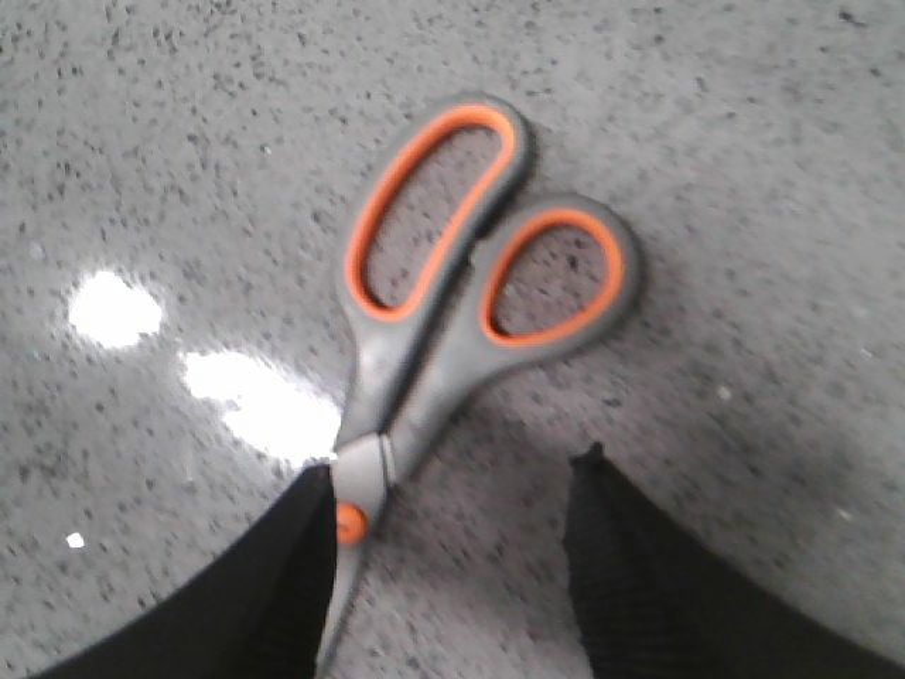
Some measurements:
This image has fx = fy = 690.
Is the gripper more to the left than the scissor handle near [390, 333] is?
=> nope
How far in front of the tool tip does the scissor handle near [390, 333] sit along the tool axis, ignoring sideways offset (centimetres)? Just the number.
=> 7.7
